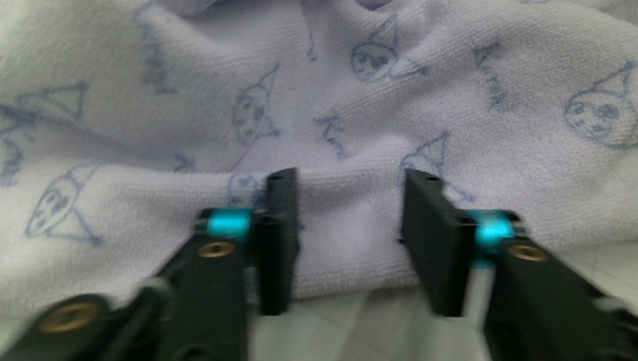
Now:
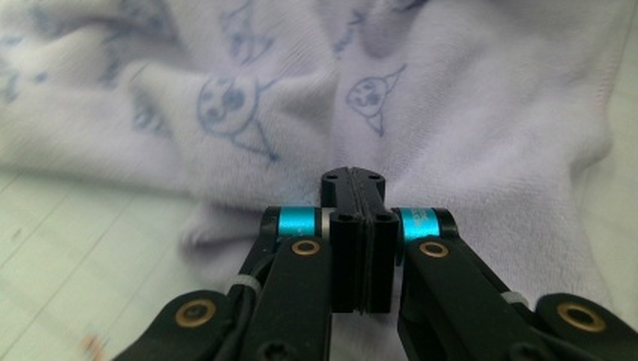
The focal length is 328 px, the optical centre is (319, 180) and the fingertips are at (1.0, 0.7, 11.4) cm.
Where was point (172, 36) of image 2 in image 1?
[85, 128]
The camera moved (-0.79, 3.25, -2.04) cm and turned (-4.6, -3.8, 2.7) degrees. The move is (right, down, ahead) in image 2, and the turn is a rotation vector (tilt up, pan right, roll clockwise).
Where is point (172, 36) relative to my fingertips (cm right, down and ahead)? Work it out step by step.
In image 1: (85, 128)
Lens distortion: small
Without the rotation = (85, 128) rotated by (4.6, 3.8, -2.7) degrees = (111, 114)
Disparity in y = 114 − 36 = 78 px
Pixels from centre = 114 − 180 = -66 px
Depth = (focal length × move down − pixels from centre × move ahead) / disparity = (328 × 3.25 − (-66) × (-2.04)) / 78 = (1066 − 134.64) / 78 = 931.36 / 78 = 11.9 cm
Right of the camera = (x − centre x) × depth / focal length = (172 − 319) × 11.9 / 328 = -5.3 cm
Down from the camera = (y − centre y) × depth / focal length = (36 − 180) × 11.9 / 328 = -5.2 cm
Offset = (right, down, depth) − fingertips = (-5.3, -5.2, 11.9) − (1.0, 0.7, 11.4) = (-6.3, -5.9, 0.5) cm
Between the fingers? no
